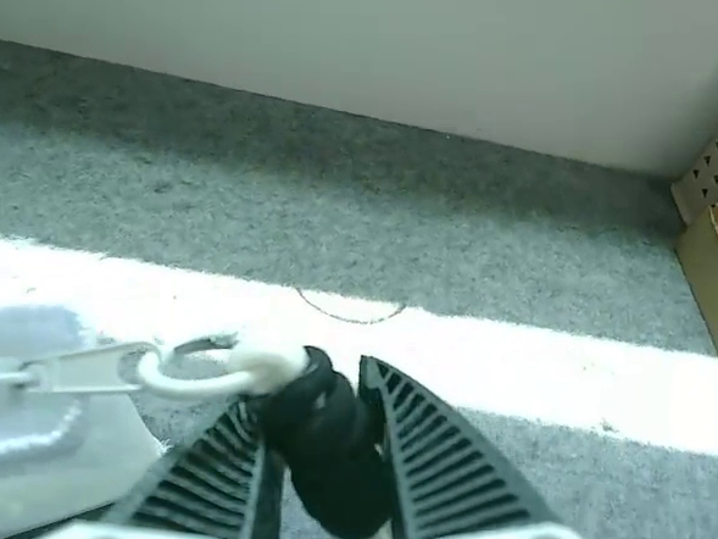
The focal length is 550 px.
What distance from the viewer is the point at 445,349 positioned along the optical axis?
0.349m

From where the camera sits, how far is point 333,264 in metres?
0.378

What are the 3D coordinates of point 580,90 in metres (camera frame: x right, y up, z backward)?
(0.191, 0.154, -0.470)

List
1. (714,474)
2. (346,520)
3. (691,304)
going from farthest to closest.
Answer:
(691,304) → (714,474) → (346,520)

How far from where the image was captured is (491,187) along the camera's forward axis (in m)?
0.453

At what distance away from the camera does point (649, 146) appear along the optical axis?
510 mm

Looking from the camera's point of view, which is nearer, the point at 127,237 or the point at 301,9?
the point at 127,237

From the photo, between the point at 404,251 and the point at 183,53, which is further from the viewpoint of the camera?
the point at 183,53

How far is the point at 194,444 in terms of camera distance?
0.097 m

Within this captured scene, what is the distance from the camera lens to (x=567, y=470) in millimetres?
311

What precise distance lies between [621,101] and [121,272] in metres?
0.425

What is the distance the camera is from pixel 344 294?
0.364m

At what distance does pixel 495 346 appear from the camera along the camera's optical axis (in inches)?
13.98

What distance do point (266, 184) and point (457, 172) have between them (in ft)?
0.523

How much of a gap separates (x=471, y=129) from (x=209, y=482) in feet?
1.515

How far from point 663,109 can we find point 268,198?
35.4 centimetres

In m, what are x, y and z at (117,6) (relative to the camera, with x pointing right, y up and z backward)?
(-0.186, 0.202, -0.429)
